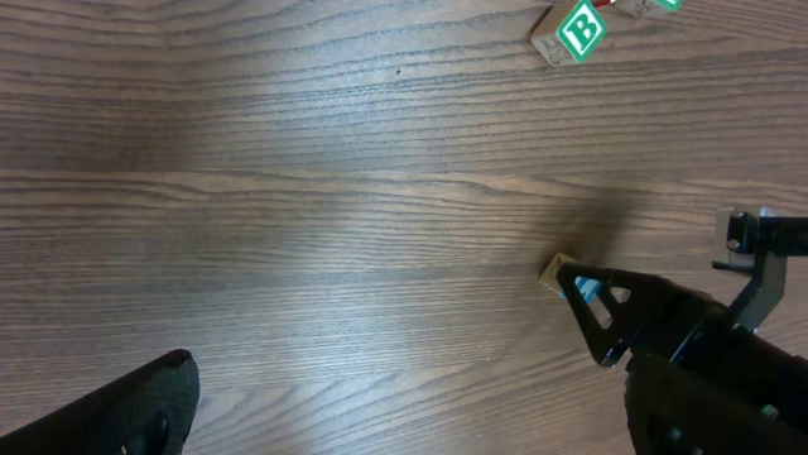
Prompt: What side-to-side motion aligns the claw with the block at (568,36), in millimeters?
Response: I'd say 105 millimeters right.

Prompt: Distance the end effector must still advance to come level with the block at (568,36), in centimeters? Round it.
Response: It's 22 centimeters.

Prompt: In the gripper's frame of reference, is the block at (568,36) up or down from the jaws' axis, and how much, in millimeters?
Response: It's 68 millimeters up.

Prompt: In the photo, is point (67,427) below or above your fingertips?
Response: Point (67,427) appears below the fingertips in the photo.

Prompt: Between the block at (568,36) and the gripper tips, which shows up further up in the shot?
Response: The block at (568,36) is further up in the shot.

